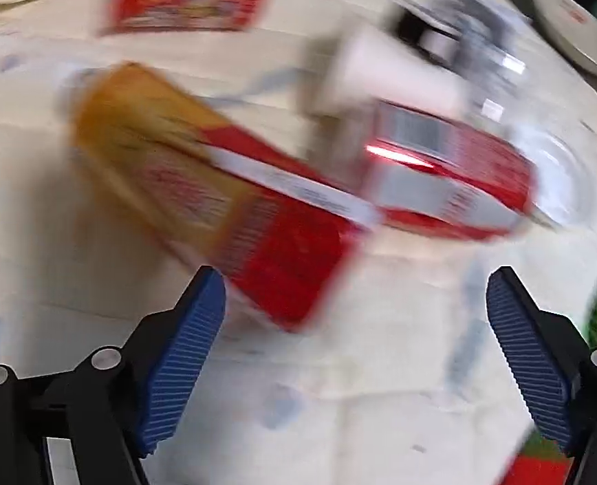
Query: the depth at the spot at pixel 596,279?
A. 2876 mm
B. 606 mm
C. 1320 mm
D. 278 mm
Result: D. 278 mm
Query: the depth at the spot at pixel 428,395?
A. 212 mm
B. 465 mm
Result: A. 212 mm
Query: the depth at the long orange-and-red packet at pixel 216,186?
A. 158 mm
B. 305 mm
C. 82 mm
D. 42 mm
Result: A. 158 mm
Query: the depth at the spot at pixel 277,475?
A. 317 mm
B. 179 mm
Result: B. 179 mm
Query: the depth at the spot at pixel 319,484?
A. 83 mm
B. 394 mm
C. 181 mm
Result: C. 181 mm
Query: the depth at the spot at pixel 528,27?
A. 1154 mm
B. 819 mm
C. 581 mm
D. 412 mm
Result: D. 412 mm
